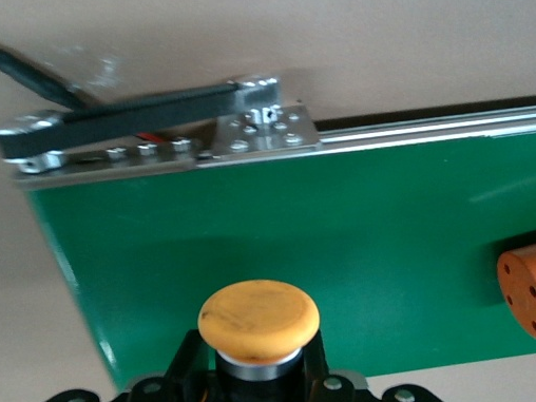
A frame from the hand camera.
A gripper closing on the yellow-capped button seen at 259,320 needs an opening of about 4cm.
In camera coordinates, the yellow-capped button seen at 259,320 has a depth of 13cm.
